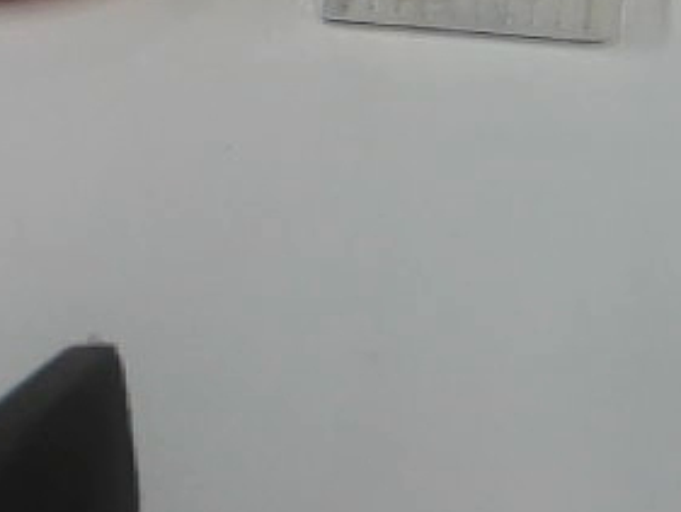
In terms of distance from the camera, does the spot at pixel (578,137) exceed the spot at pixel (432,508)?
Yes.

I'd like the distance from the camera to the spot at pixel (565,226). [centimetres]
Approximately 41.2 centimetres.

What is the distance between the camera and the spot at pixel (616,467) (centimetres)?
Approximately 36.5 centimetres.

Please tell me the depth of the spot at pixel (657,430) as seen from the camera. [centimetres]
Approximately 36.9 centimetres.

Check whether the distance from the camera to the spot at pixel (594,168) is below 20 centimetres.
No.

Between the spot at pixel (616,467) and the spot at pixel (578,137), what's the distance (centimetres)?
Approximately 12.5 centimetres.

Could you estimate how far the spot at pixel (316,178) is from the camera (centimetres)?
Approximately 43.4 centimetres.

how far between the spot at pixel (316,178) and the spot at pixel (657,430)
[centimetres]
Approximately 14.7 centimetres.

